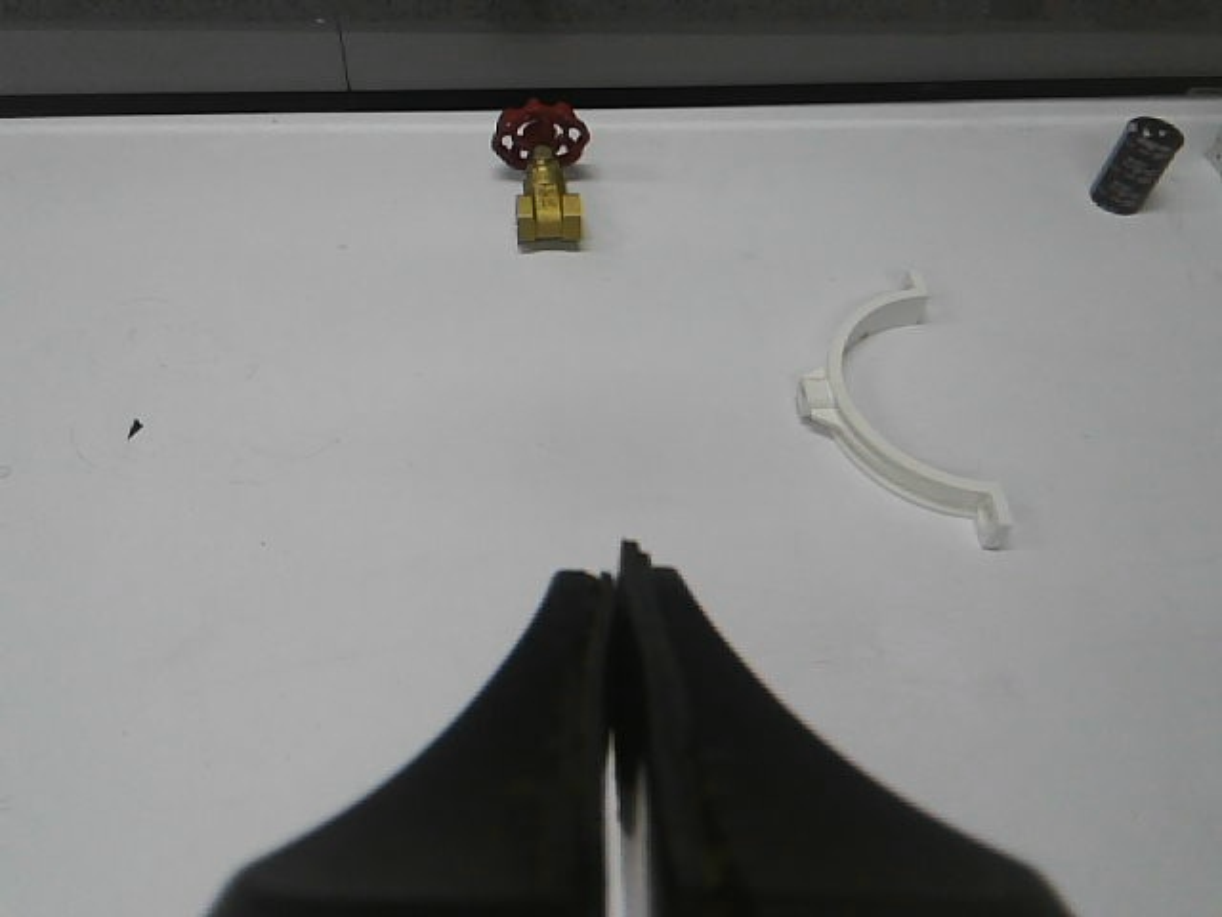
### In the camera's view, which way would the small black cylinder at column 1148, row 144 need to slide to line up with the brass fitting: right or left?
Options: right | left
left

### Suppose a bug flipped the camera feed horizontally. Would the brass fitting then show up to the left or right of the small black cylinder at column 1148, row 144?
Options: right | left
right

